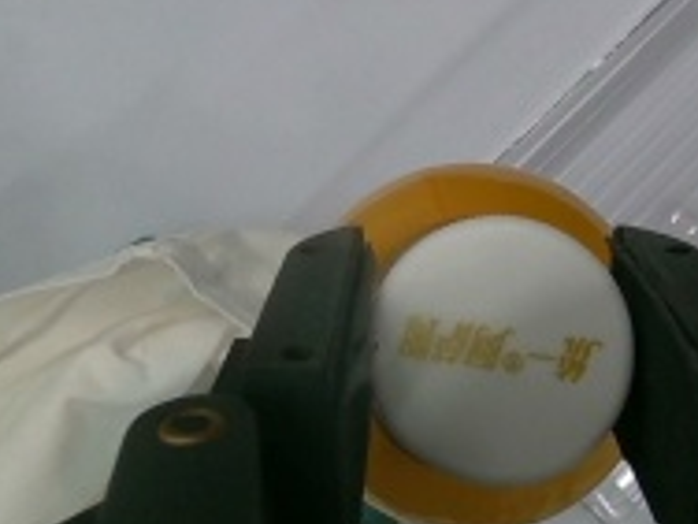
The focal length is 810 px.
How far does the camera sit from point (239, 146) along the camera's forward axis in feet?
1.262

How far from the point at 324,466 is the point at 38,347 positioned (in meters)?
0.300

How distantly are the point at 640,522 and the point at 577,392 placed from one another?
0.310m

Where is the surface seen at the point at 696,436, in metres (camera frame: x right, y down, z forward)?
(0.033, 0.017, 0.075)

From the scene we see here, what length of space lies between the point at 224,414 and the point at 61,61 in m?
0.360

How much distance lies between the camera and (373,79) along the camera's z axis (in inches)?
15.06

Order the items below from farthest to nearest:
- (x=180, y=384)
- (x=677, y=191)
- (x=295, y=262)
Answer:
(x=677, y=191), (x=180, y=384), (x=295, y=262)

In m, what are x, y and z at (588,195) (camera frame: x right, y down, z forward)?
(0.113, -0.032, 0.371)

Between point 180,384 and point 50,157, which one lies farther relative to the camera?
point 50,157

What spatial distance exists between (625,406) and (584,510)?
294mm

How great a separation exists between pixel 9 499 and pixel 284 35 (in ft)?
0.756

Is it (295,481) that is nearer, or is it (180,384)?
(295,481)

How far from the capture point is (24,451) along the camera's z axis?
11.55 inches

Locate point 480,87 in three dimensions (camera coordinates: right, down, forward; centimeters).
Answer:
(6.3, -8.3, 37.9)

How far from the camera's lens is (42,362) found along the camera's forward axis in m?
0.339

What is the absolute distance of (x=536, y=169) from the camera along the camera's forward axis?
1.223 feet

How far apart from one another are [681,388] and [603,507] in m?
0.312

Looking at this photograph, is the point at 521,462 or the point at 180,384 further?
the point at 180,384

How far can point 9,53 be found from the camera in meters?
0.394

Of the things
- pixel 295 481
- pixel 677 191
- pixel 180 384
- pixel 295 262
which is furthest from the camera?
pixel 677 191

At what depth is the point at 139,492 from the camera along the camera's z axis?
64 mm

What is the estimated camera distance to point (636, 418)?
92 mm

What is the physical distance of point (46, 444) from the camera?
0.293 m
